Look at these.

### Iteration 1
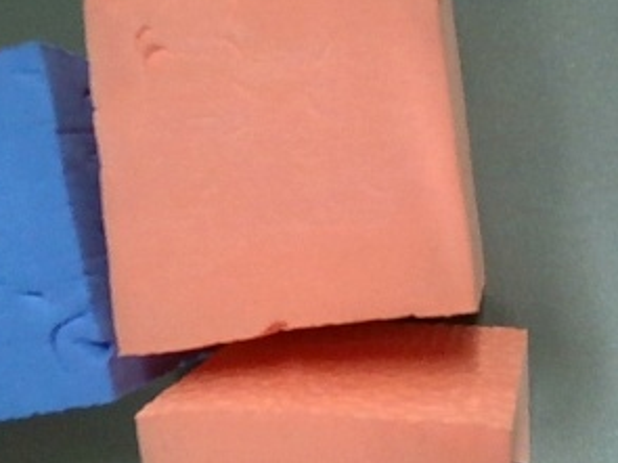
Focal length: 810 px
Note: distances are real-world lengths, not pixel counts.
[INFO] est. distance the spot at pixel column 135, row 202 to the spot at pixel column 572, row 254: 9.6 cm

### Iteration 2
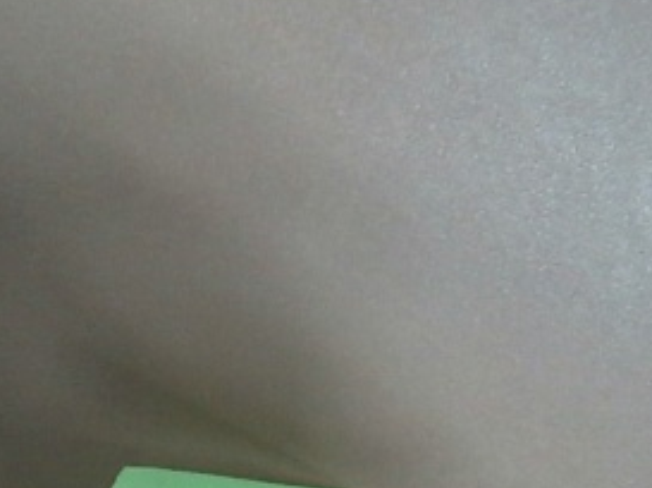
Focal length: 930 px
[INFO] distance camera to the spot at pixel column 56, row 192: 21.6 cm
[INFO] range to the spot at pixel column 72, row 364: 22.1 cm

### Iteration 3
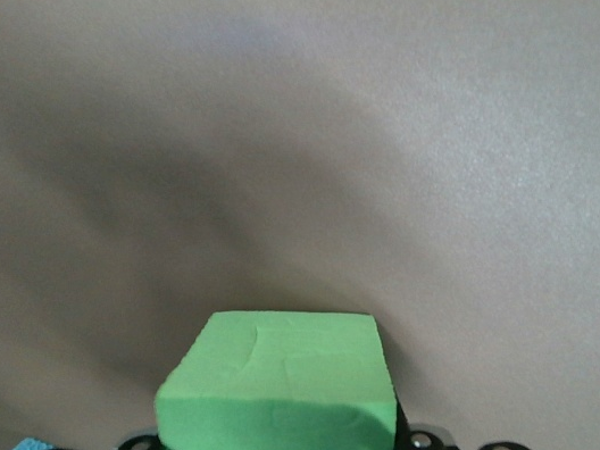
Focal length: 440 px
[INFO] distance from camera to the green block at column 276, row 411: 10.4 cm
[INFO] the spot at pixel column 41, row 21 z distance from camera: 15.8 cm
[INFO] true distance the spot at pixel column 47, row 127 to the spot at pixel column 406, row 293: 14.3 cm
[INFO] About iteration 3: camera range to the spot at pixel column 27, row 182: 16.9 cm

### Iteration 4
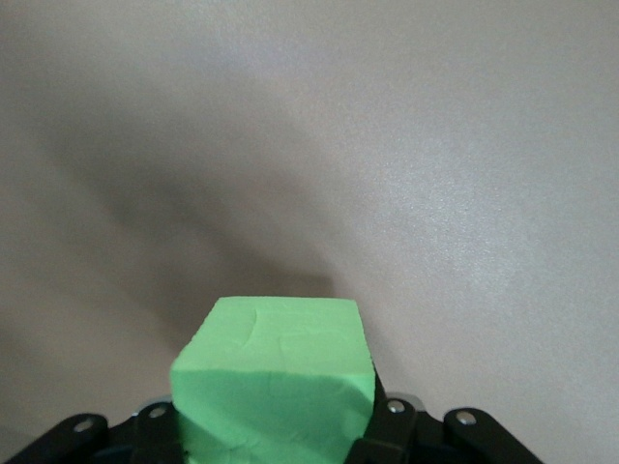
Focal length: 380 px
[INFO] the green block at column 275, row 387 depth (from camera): 10.4 cm
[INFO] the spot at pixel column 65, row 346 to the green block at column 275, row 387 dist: 16.5 cm
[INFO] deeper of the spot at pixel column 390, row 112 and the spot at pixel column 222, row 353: the spot at pixel column 390, row 112

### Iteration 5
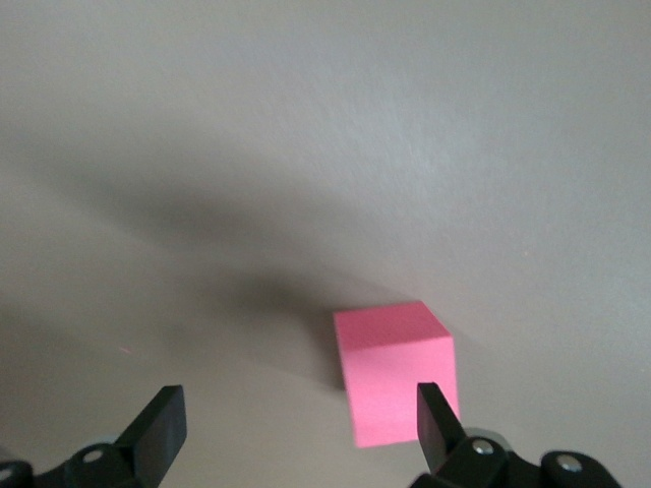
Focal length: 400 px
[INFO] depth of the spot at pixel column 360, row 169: 24.3 cm
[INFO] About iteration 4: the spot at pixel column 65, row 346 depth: 20.7 cm
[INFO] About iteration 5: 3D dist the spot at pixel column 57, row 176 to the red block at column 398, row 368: 23.0 cm
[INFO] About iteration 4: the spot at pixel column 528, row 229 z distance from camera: 18.6 cm
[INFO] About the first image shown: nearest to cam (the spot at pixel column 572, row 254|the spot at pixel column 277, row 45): the spot at pixel column 277, row 45
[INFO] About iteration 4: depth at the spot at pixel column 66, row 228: 19.7 cm
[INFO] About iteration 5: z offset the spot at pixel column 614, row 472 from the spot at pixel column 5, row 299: 4.1 cm
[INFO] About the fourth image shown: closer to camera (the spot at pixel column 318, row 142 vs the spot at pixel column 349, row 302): the spot at pixel column 349, row 302
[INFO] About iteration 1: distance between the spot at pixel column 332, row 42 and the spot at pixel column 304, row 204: 2.6 cm
